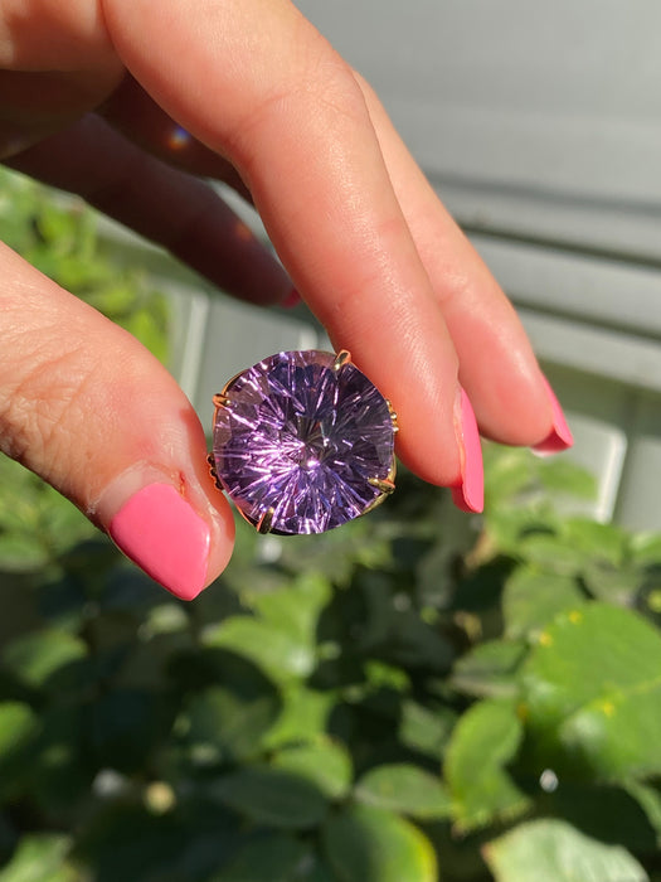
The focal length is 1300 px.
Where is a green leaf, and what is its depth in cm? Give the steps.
Pixel: (485, 765)
Opposite edges: (479, 827), (490, 699)
Apparent size = sqrt((490 - 479)^2 + (827 - 699)^2) = 128 px
Actual size: about 3.2 cm
Depth = focal length * actual size / apparent size = 1300 * 3.2 / 128 = 32.5 cm
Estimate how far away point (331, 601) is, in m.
0.416
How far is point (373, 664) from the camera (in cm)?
40.0
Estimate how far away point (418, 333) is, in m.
0.319
